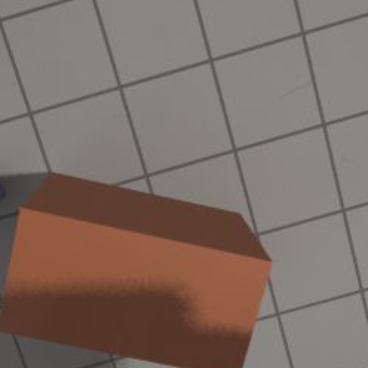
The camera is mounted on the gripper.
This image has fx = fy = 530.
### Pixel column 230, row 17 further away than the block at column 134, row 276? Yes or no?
Yes.

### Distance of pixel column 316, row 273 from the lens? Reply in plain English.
The depth of pixel column 316, row 273 is 23.2 cm.

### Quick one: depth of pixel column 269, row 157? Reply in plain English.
Measured from the camera, pixel column 269, row 157 is 21.9 cm away.

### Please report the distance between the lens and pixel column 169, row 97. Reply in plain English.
The distance from the camera to pixel column 169, row 97 is 21.1 cm.

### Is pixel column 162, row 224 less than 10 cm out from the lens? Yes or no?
No.

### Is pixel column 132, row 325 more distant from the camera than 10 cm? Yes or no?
Yes.

